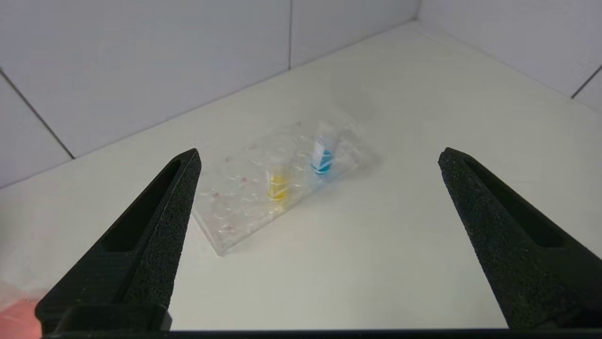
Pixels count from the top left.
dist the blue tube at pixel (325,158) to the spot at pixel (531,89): 522 mm
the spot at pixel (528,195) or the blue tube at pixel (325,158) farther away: the spot at pixel (528,195)
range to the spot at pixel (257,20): 487 mm
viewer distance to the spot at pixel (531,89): 621 mm
